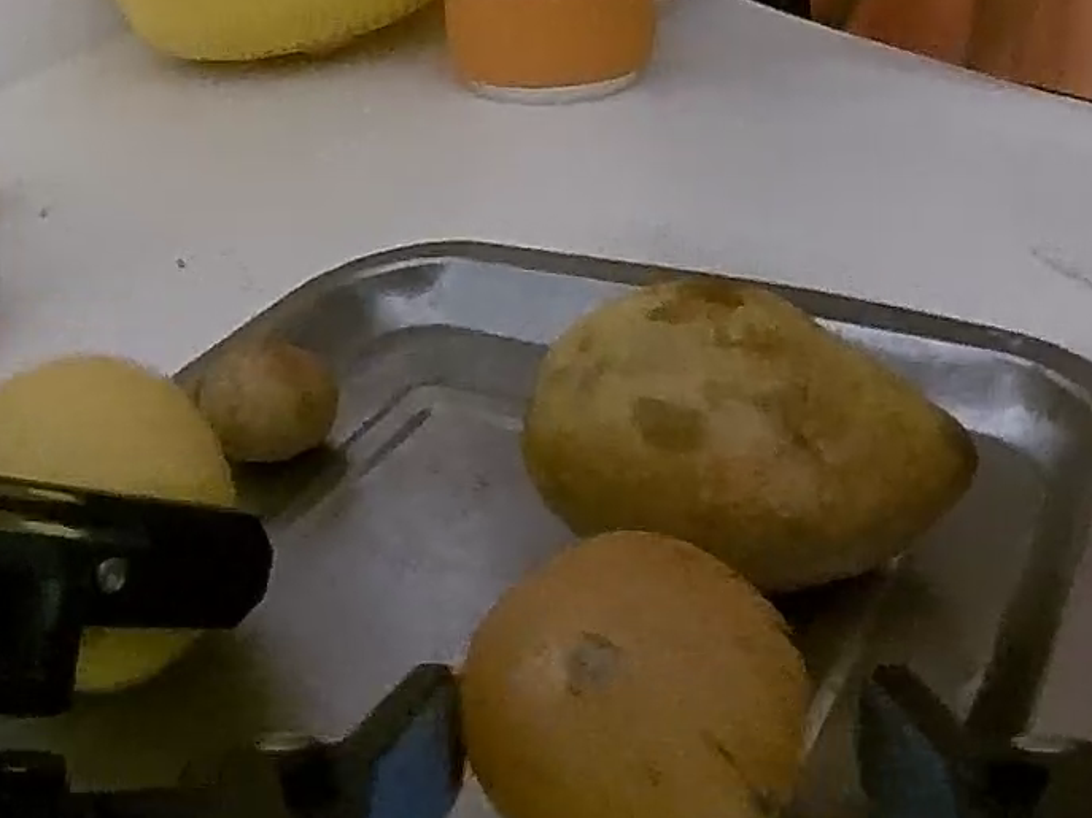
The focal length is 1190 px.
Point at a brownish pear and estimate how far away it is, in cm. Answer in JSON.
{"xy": [743, 434], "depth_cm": 18.0}
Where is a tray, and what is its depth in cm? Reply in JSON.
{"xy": [1045, 394], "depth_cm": 24.1}
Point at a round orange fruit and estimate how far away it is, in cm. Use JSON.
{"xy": [633, 712], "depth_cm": 12.2}
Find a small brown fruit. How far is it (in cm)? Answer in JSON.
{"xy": [267, 402], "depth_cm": 23.9}
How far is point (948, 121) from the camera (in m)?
0.415
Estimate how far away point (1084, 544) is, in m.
0.197
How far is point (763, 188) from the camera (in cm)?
36.8
